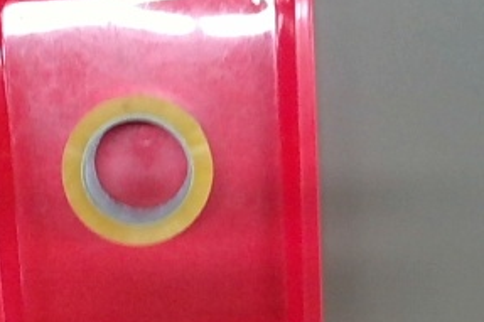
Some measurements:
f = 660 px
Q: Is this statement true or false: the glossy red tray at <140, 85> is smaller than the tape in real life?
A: false
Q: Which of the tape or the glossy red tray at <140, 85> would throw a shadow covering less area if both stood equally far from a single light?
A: the tape
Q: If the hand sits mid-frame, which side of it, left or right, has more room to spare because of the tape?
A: right
